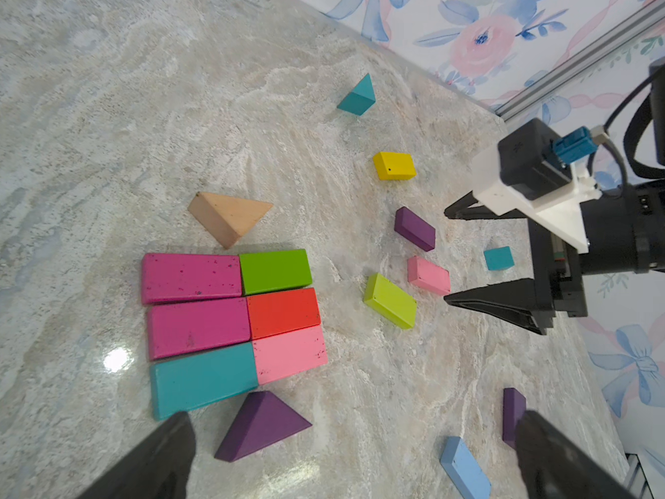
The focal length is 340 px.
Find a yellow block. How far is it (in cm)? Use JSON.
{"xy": [392, 163], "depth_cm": 41.7}
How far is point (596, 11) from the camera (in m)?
0.614
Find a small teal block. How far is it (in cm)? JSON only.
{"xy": [192, 381], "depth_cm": 20.5}
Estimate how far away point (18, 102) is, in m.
0.207
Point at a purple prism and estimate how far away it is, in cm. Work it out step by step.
Pixel: (265, 423)
Edge pixels: (245, 400), (266, 447)
Apparent span = sqrt((266 - 245)^2 + (447 - 400)^2) = 51 px
True span: about 3.1 cm
Depth = focal length * true span / apparent span = 340 * 3.1 / 51 = 20.7 cm
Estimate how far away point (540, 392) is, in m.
0.497
